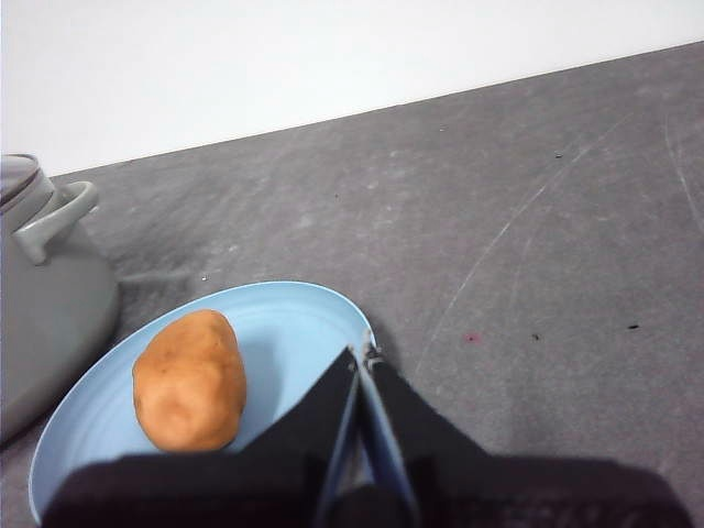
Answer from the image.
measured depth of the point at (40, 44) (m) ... 0.766
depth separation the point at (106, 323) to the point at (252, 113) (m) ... 0.427
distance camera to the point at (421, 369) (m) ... 0.297
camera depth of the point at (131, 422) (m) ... 0.308
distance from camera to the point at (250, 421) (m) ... 0.288
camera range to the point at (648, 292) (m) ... 0.303
